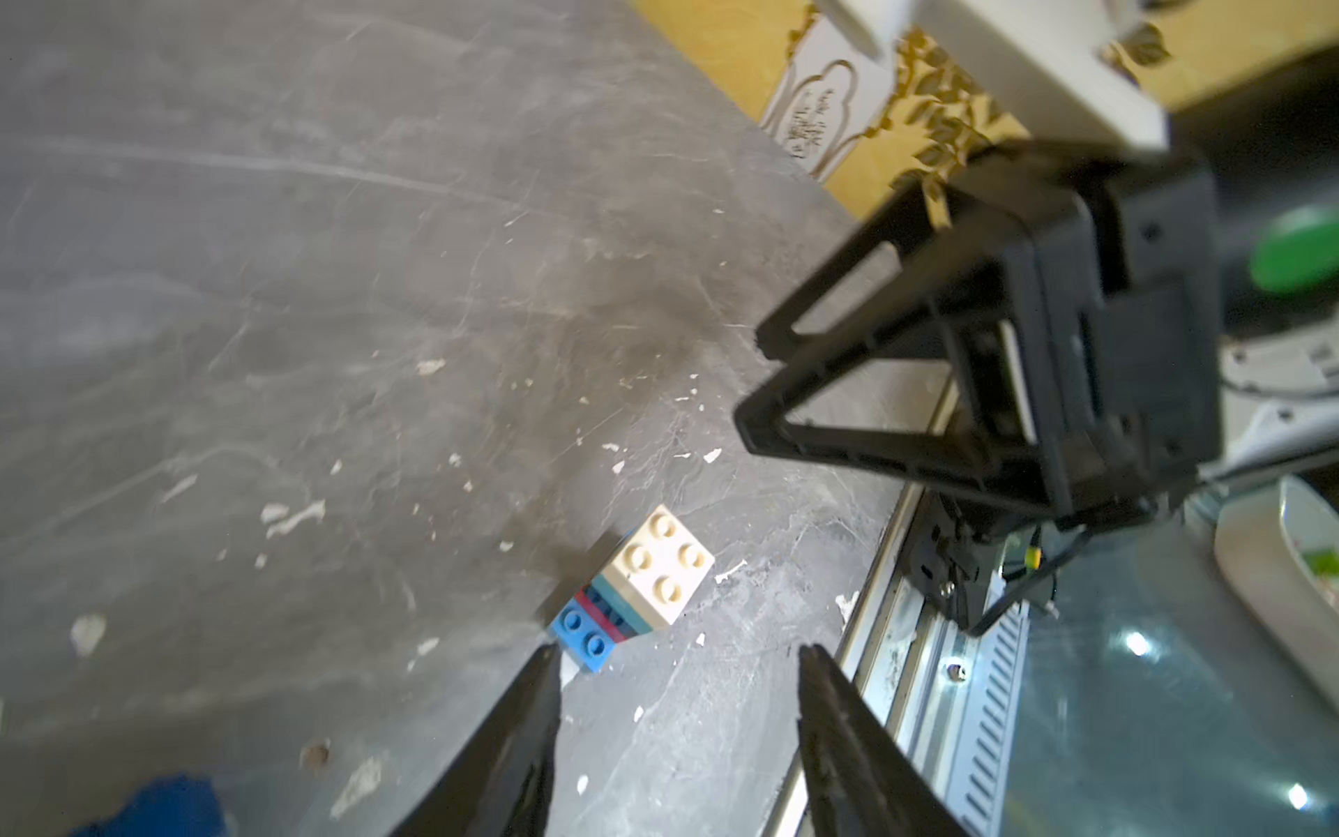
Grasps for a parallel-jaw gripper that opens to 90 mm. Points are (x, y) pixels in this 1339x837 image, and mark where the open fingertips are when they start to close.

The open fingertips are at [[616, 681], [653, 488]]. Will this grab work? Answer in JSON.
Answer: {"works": true}

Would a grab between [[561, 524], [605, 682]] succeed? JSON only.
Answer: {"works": false, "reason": "slips"}

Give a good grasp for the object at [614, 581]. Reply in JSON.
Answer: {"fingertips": [[587, 543], [679, 636]]}

